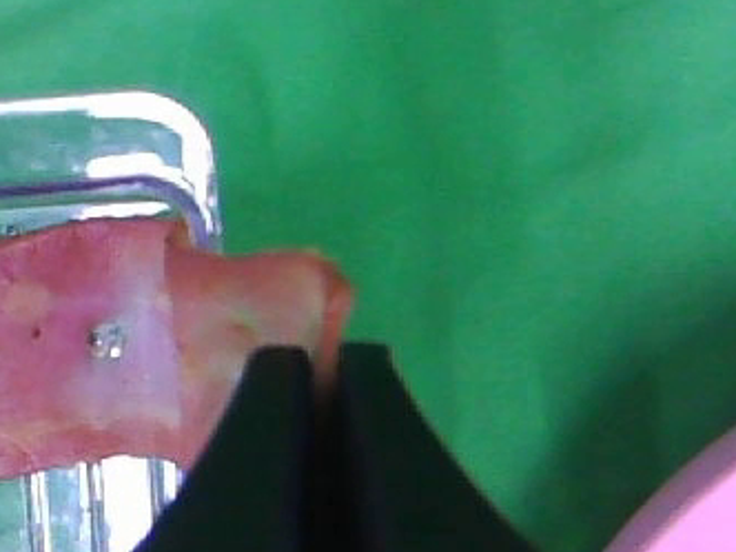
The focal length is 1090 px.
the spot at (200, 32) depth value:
0.191 meters
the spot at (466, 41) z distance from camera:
0.195 meters
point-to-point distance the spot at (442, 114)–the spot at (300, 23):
0.030 meters
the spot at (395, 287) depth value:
0.201 meters
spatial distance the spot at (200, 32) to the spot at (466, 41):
0.048 meters
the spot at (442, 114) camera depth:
0.197 meters
